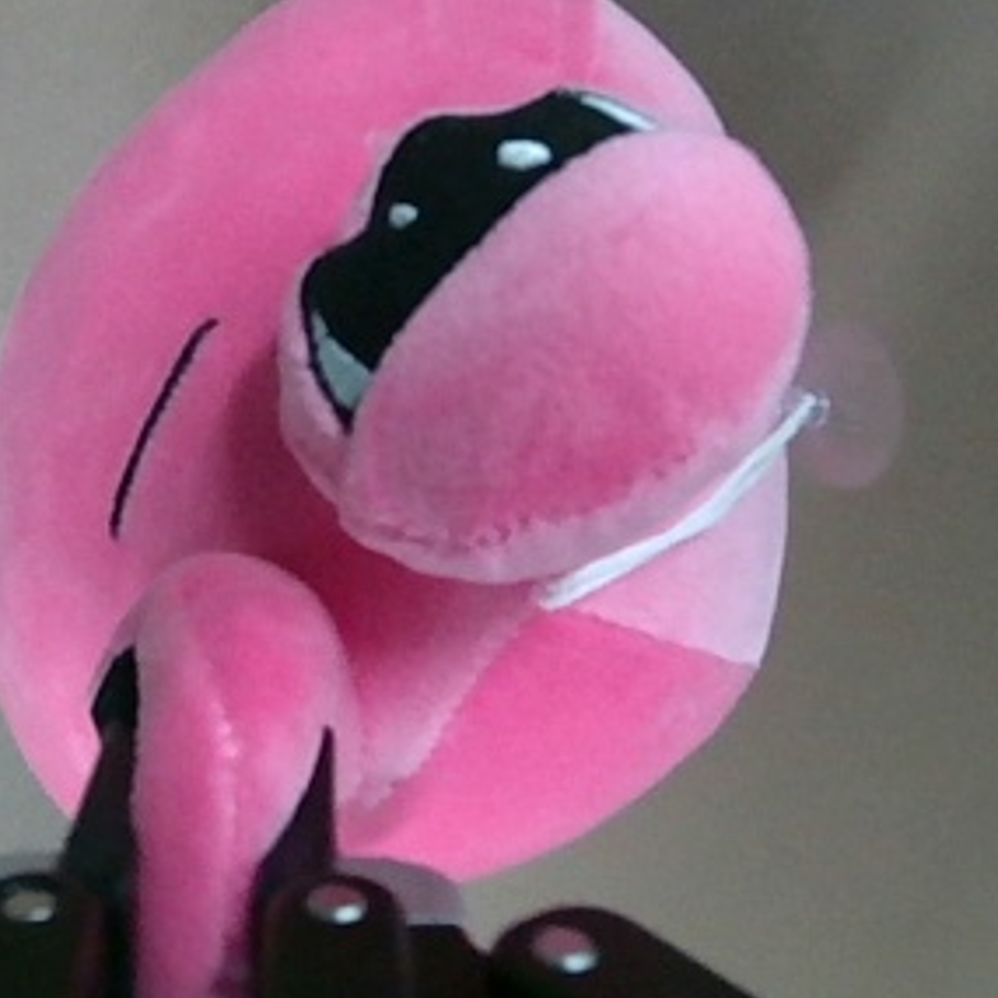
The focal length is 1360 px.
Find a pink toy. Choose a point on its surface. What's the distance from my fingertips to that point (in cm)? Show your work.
Where the fingertips would meet: pixel (217, 860), depth ~ 16.4 cm
Pink toy: pixel (390, 418), depth ~ 13.7 cm
Forward = object depth - fingertip depth = 13.7 - 16.4 = -2.7 cm
Right of the fingertips ~ 1.9 cm
Down from the fingertips ~ -5.5 cm
Straight-line distance = sqrt(forward**2 + right**2 + down**2) = sqrt((-2.7)**2 + 1.9**2 + (-5.5)**2) = 6.4 cm
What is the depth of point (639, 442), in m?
0.129
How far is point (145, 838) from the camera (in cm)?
13.3
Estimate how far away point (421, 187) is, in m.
0.152
